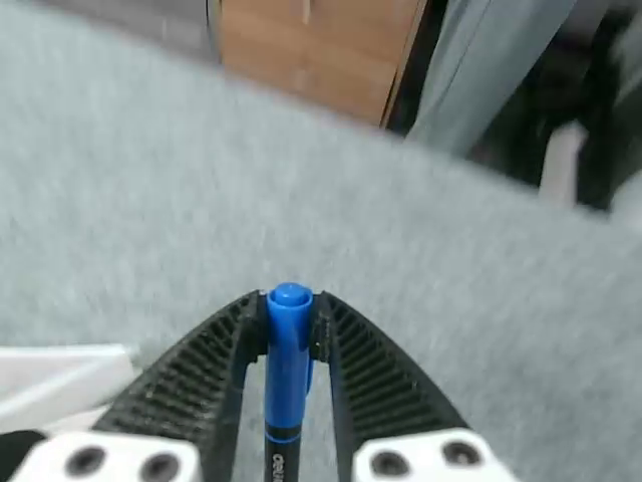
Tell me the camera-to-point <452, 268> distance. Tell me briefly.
Looks like 37.5 cm.
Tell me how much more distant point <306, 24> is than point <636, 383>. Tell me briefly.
Around 81.0 cm deeper.
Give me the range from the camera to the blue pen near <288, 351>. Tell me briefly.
Estimated at 13.3 cm.
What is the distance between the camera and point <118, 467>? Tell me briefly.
Roughly 7.0 cm.
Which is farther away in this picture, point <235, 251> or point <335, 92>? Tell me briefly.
Point <335, 92> is more distant.
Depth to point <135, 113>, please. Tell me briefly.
The depth is 42.1 cm.
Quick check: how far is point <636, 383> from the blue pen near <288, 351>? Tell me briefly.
33.6 cm or so.
